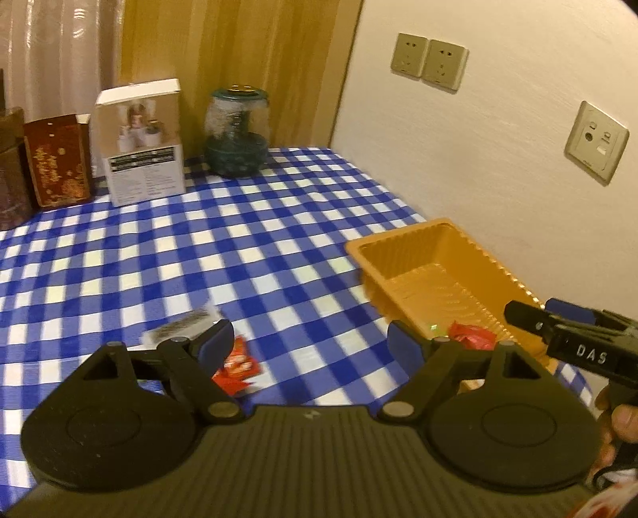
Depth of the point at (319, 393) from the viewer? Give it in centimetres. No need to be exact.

26 centimetres

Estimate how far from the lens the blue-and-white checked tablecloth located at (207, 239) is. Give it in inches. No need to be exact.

16 inches

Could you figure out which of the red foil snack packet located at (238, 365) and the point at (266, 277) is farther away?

The point at (266, 277)

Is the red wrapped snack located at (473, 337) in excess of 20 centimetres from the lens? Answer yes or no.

Yes

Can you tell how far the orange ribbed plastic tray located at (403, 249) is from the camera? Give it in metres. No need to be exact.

0.39 metres

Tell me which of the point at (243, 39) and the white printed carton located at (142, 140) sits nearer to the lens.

The white printed carton located at (142, 140)

